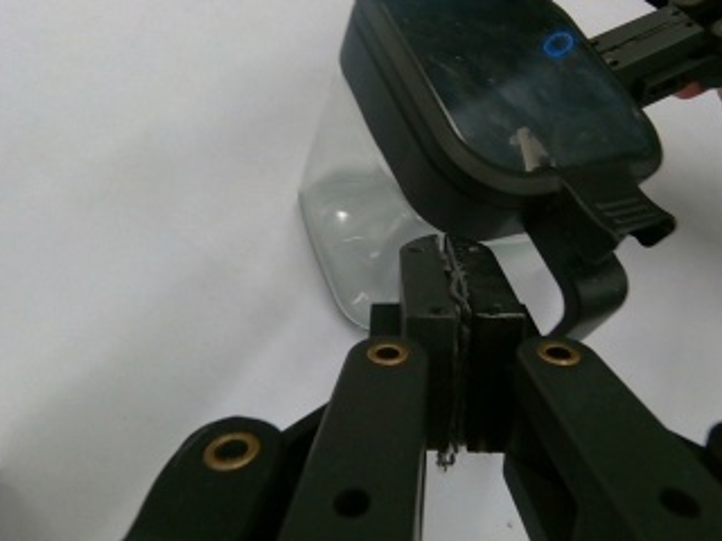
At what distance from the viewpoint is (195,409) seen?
0.14 m

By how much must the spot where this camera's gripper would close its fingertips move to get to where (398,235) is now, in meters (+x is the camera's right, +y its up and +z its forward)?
(-0.002, 0.021, 0.081)

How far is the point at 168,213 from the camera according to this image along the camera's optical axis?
6.73 inches

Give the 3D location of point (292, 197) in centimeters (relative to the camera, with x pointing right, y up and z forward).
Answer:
(-2.6, 2.8, 19.0)

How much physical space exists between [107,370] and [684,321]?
240 millimetres

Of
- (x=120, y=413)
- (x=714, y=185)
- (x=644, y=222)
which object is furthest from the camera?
(x=714, y=185)

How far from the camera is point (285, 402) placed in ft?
0.50

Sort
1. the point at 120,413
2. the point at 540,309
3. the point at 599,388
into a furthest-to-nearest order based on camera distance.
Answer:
the point at 540,309 > the point at 120,413 > the point at 599,388

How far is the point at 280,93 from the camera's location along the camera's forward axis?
8.45 inches

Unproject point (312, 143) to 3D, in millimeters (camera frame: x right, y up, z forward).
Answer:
(-20, 53, 206)

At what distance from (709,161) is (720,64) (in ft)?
0.63

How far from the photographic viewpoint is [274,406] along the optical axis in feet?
0.49

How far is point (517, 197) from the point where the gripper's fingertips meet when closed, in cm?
3.0

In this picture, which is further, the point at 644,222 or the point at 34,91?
the point at 34,91

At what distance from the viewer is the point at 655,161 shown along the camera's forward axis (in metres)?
0.12

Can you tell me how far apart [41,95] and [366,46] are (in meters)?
0.13

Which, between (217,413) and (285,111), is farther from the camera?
(285,111)

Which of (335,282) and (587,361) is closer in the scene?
(587,361)

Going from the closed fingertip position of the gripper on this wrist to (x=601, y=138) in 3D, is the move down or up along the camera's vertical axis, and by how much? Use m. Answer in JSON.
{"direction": "up", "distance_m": 0.040}

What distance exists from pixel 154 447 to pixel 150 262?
0.188 ft

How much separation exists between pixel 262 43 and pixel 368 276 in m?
0.12

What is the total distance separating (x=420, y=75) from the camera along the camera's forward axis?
0.11 m

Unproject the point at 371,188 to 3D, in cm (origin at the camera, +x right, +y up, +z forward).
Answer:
(0.4, 3.4, 20.2)

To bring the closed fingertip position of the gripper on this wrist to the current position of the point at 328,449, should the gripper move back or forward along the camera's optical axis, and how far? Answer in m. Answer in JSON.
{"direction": "back", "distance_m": 0.058}

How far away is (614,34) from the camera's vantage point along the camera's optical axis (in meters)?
0.16

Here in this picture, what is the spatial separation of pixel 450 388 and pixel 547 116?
0.249ft

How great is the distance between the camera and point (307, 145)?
0.673 ft
